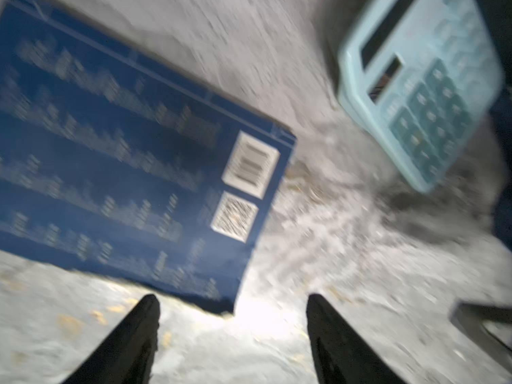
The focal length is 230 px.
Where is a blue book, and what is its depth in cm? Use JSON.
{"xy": [103, 155], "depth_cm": 14.3}
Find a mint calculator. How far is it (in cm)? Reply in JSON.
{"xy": [421, 85], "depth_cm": 15.9}
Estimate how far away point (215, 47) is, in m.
0.152
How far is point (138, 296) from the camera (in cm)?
15.8
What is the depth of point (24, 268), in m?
0.141
